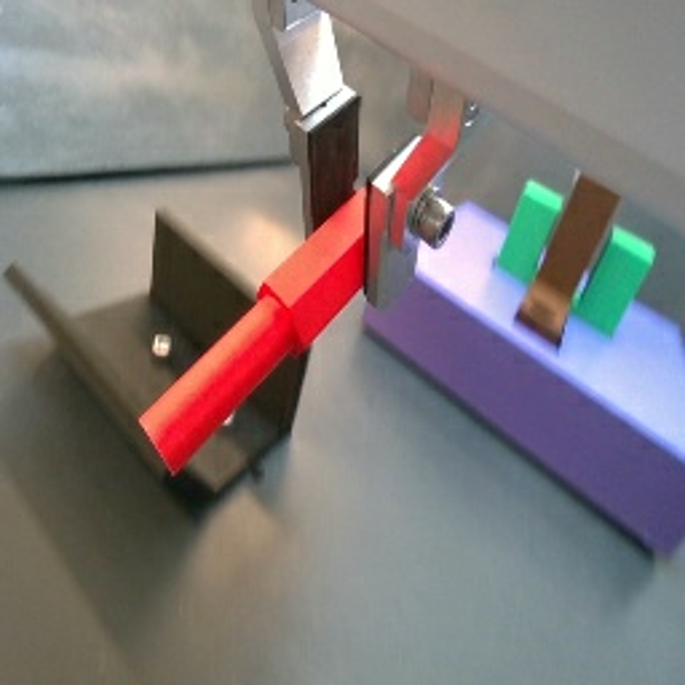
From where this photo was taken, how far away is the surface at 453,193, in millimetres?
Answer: 572 millimetres.
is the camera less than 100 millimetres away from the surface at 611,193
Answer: No.
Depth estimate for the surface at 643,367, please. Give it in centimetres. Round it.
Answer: 31 centimetres.
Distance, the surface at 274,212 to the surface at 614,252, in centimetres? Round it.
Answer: 31 centimetres.
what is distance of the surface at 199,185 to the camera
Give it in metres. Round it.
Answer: 0.42 metres.
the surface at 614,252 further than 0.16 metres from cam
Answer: Yes.
